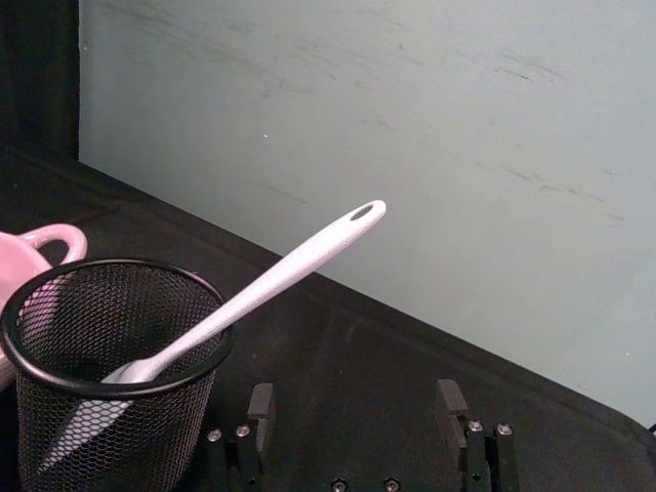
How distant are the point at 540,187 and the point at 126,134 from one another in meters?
0.789

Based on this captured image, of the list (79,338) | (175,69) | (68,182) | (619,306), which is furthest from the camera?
(175,69)

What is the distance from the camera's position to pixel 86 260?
0.203 meters

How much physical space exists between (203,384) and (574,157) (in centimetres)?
63.2

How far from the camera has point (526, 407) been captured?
362 millimetres

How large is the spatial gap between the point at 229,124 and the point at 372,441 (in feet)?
2.058

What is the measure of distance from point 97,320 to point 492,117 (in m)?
0.600

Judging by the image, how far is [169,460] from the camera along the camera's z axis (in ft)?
0.621

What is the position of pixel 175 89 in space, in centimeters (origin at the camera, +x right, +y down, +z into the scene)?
(-28.7, -29.7, 76.0)

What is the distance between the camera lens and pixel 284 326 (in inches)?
14.32

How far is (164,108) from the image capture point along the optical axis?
0.780 metres

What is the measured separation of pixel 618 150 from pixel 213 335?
2.110 feet

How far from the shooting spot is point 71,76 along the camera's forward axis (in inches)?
30.37

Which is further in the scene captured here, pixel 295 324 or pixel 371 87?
pixel 371 87

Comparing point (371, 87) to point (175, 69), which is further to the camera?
point (175, 69)

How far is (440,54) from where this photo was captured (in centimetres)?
60.7

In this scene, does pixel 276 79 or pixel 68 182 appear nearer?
pixel 68 182

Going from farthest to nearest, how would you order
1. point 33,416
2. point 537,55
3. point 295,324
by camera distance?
point 537,55, point 295,324, point 33,416

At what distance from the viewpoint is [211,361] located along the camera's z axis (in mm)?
175

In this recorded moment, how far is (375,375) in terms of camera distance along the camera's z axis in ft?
1.136

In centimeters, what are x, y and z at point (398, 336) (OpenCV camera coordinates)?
(6.9, 8.8, 39.5)

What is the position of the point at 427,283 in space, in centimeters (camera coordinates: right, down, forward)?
(18.7, 6.9, 75.1)

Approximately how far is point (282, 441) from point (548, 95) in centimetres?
58.8
